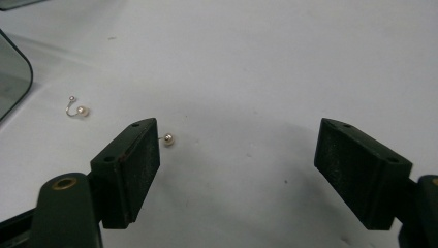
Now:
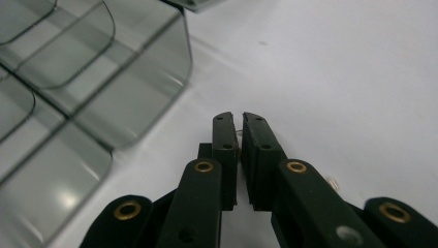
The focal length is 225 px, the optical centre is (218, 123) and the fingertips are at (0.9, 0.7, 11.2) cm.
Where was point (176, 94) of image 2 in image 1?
[21, 96]
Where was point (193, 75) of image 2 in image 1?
[41, 77]
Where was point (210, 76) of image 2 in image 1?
[58, 74]
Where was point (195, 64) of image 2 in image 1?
[44, 67]
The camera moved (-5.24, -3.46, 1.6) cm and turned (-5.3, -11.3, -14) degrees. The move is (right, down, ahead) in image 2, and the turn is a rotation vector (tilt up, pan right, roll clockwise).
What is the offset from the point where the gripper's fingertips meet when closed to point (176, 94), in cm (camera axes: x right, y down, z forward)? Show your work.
Match in image 1: (21, 96)
Lens distortion: small
With the camera's turn undone = (21, 96) rotated by (5.3, 11.3, 14) degrees = (98, 43)
Disparity in x = 98 - 176 = -78 px
Pixels from centre = 98 - 218 = -120 px
Depth = (focal length * move right - pixels from centre * move ahead) / disparity = (225 * (-5.24) - (-120) * 1.6) / (-78) = (-1179 - (-192)) / (-78) = -987 / (-78) = 12.7 cm
Right of the camera = (x - centre x) * depth / focal length = (176 - 218) * 12.7 / 225 = -2.4 cm
Down from the camera = (y - centre y) * depth / focal length = (94 - 123) * 12.7 / 225 = -1.6 cm
Offset = (right, down, depth) - fingertips = (-2.4, -1.6, 12.7) - (0.9, 0.7, 11.2) = (-3.3, -2.3, 1.5) cm
Would the fingertips close on that exact spot? no
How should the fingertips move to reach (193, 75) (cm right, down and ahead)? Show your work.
Match in image 1: (41, 77)
Lens distortion: small
With the camera's turn undone = (41, 77) rotated by (5.3, 11.3, 14) degrees = (116, 29)
Disparity in x = 116 - 193 = -77 px
Pixels from centre = 116 - 218 = -102 px
Depth = (focal length * move right - pixels from centre * move ahead) / disparity = (225 * (-5.24) - (-102) * 1.6) / (-77) = (-1179 - (-163.2)) / (-77) = -1015.8 / (-77) = 13.2 cm
Right of the camera = (x - centre x) * depth / focal length = (193 - 218) * 13.2 / 225 = -1.5 cm
Down from the camera = (y - centre y) * depth / focal length = (75 - 123) * 13.2 / 225 = -2.8 cm
Offset = (right, down, depth) - fingertips = (-1.5, -2.8, 13.2) - (0.9, 0.7, 11.2) = (-2.4, -3.5, 2.0) cm
Would the fingertips close on that exact spot? no
